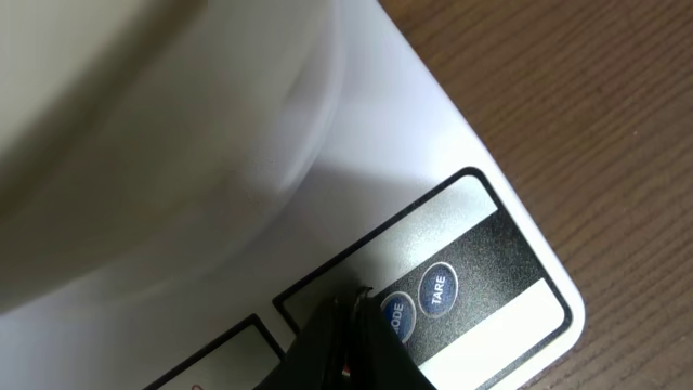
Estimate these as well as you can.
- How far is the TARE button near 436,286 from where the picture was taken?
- Roughly 9.6 cm from the viewpoint.
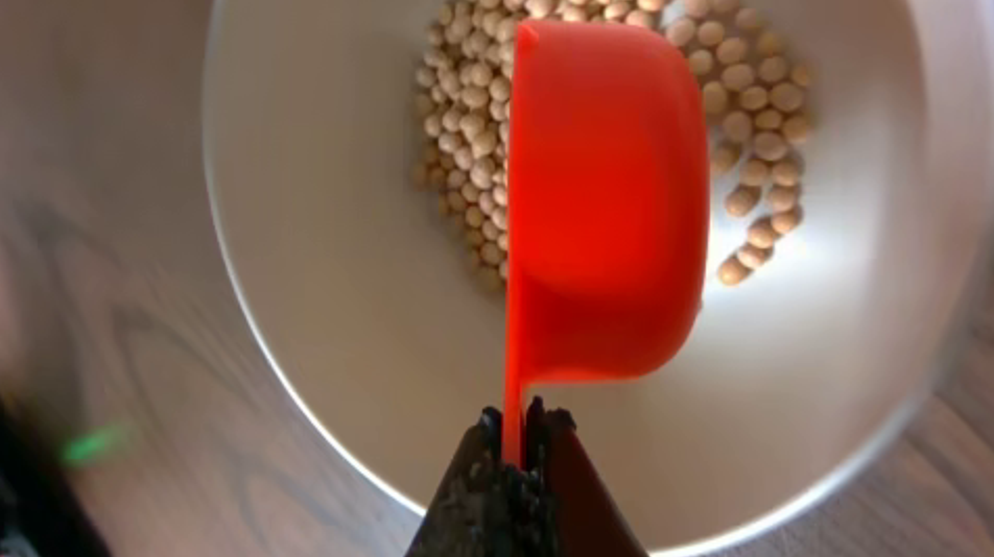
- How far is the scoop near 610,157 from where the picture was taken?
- Roughly 9.2 cm from the viewpoint.
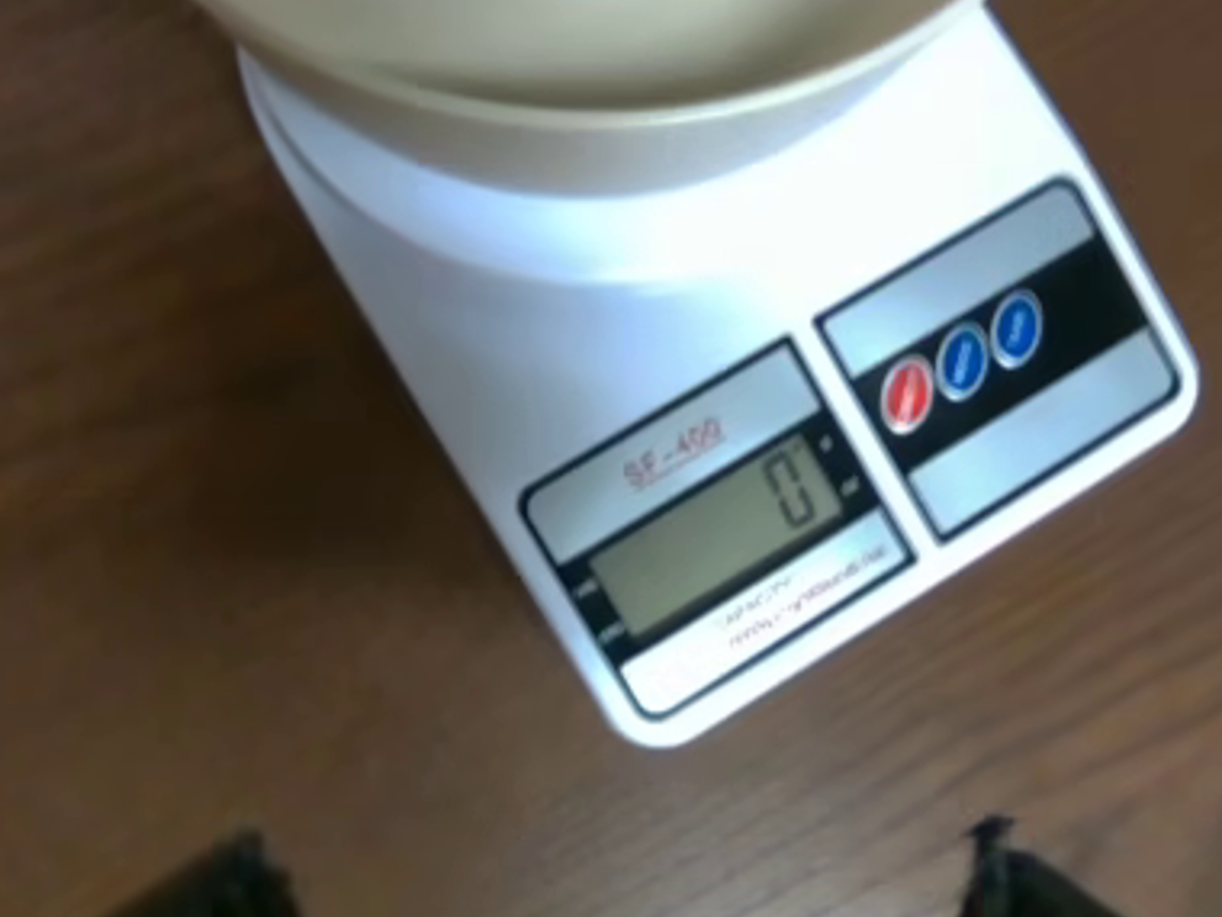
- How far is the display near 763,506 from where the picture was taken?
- Roughly 21.7 cm from the viewpoint.
